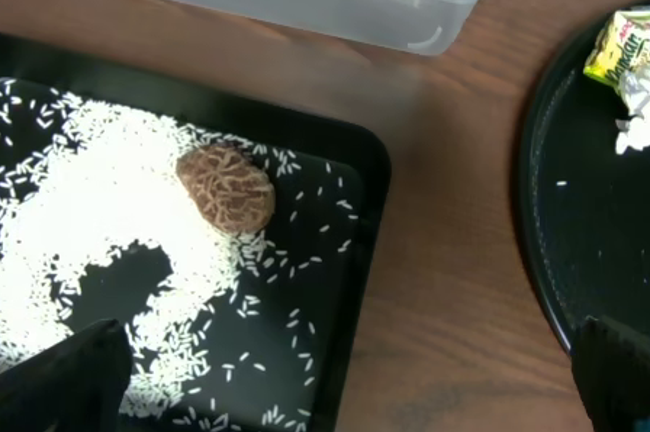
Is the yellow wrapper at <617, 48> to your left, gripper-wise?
no

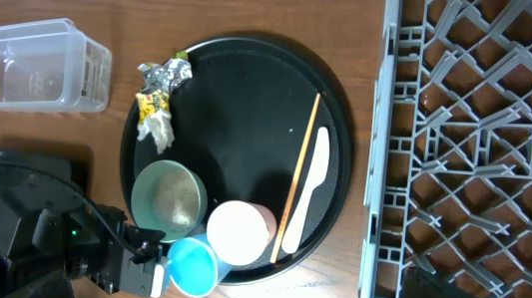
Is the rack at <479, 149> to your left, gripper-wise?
no

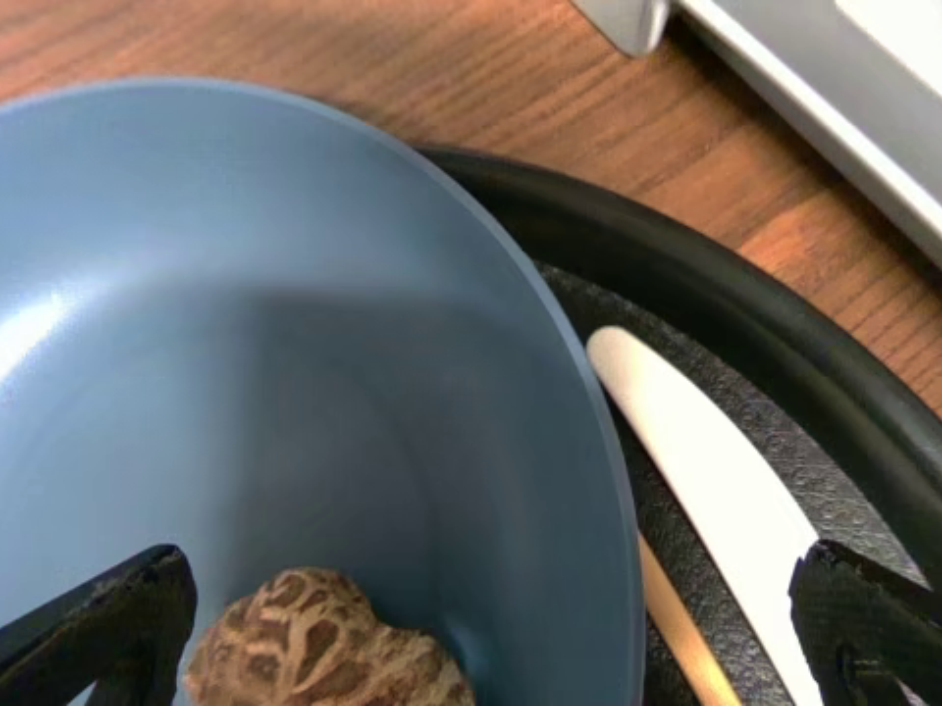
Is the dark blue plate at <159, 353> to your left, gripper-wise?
yes

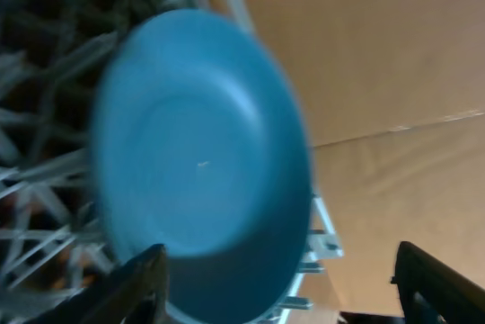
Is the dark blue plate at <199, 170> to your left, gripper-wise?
yes

